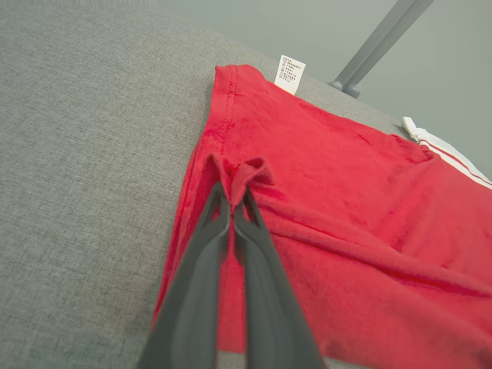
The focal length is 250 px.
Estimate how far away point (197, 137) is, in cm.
17.6
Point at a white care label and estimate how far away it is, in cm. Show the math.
Position in the image: (290, 67)
Endpoints: (283, 89), (293, 59)
Span in the image = sqrt((293 - 283)^2 + (89 - 59)^2) = 32 px
True span ≈ 2.9 cm
Depth = focal length * true span / span in the image = 250 * 2.9 / 32 = 22.7 cm
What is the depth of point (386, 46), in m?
0.525
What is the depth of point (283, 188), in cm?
17.1
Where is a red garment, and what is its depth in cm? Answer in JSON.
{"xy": [409, 246], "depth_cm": 18.1}
